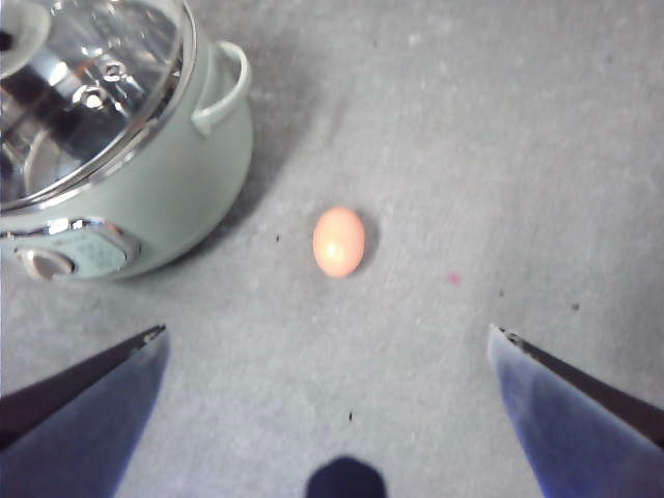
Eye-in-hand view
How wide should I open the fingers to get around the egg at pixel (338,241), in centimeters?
~4.3 centimeters
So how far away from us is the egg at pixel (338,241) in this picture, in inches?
~14.5 inches
